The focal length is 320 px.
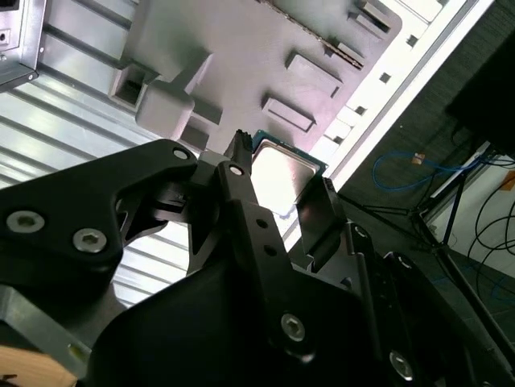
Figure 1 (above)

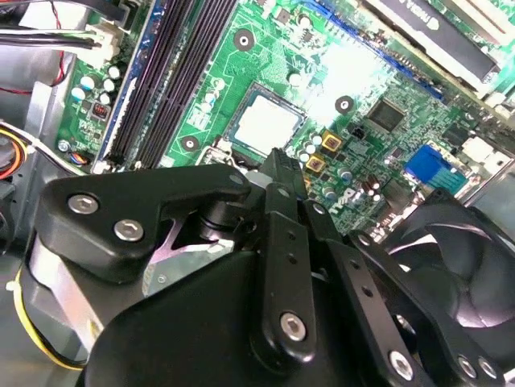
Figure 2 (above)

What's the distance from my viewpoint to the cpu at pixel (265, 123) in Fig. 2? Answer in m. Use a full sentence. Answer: The camera sees the cpu at pixel (265, 123) in Fig. 2 at a depth of 0.21 m.
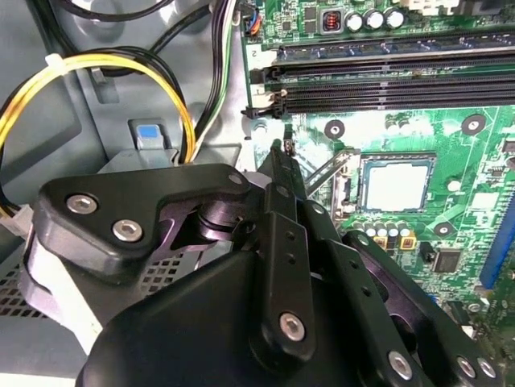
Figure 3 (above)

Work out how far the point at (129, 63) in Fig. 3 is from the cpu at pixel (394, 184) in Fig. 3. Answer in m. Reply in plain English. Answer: Straight-line distance, the point at (129, 63) in Fig. 3 to the cpu at pixel (394, 184) in Fig. 3: 0.16 m.
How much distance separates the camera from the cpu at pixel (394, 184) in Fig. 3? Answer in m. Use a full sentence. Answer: The distance from the camera to the cpu at pixel (394, 184) in Fig. 3 comes out to 0.20 m.
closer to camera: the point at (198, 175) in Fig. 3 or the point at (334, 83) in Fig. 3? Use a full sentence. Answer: Between the point at (198, 175) in Fig. 3 and the point at (334, 83) in Fig. 3, the one that comes first in depth is the point at (198, 175) in Fig. 3.
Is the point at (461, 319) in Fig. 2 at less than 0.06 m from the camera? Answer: No
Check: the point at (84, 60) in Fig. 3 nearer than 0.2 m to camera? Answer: Yes
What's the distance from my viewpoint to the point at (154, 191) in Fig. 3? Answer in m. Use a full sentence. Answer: The estimated depth of the point at (154, 191) in Fig. 3 from the camera is 0.09 m.
